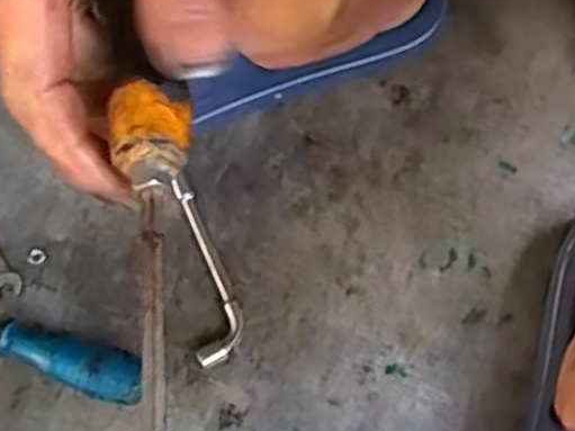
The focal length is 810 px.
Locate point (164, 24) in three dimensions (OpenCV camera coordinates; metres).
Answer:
(-0.034, -0.052, 0.218)

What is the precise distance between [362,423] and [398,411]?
0.022m

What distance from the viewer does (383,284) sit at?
496 millimetres

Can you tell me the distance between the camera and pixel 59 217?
0.520m

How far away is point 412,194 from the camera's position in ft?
1.675

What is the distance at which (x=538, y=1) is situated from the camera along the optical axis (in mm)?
550

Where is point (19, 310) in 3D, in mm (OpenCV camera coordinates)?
(-166, 58, 498)

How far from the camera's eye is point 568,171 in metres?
0.511

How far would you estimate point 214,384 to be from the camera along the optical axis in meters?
0.481

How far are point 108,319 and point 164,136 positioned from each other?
297mm

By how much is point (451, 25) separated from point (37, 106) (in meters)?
0.376

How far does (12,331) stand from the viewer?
0.478m

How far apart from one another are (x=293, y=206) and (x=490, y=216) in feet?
0.402

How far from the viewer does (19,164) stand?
532 millimetres

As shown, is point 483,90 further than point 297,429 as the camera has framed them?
Yes

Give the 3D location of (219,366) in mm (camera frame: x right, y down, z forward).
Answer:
(-40, 89, 483)

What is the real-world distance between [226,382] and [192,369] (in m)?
0.021

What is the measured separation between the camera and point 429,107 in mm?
528
